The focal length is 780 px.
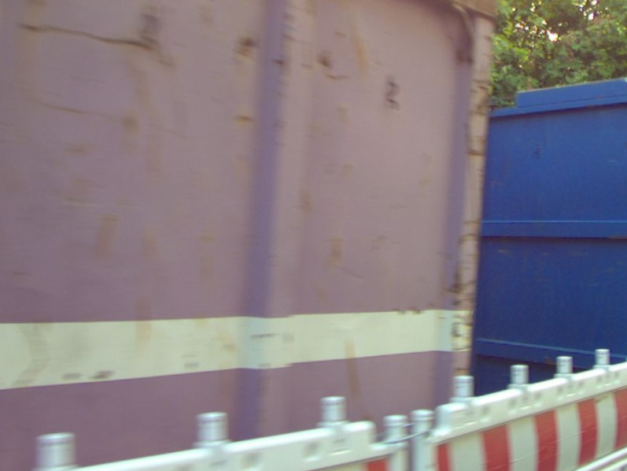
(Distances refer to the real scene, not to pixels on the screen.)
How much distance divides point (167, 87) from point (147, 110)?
0.09 metres

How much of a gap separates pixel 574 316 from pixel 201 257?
333cm

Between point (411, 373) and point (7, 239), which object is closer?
point (7, 239)

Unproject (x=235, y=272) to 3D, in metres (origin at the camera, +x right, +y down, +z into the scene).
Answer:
(-0.24, 0.11, 2.34)

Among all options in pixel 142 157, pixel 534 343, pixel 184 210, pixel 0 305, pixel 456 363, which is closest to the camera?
pixel 0 305

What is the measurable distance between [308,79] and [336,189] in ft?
1.18

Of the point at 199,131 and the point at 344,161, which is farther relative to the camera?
the point at 344,161

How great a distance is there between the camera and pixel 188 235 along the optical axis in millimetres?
2169

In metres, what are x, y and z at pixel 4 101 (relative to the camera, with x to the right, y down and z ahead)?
(-0.70, -0.29, 1.72)

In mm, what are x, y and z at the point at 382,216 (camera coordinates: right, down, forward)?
(236, -63, 2782)

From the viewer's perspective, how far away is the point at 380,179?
2729 millimetres

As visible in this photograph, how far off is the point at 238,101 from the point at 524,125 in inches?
132

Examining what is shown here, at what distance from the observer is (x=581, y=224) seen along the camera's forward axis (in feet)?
16.0

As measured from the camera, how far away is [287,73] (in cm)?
235

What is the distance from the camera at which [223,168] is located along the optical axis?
225cm

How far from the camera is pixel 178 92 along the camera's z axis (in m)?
2.03

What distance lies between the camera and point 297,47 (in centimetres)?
237

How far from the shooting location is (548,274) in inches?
199

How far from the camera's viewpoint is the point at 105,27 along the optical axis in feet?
6.04

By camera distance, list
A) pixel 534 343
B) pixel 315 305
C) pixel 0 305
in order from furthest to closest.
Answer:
pixel 534 343
pixel 315 305
pixel 0 305

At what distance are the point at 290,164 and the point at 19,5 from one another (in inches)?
36.5

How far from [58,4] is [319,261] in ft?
3.82

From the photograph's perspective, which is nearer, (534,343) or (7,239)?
(7,239)
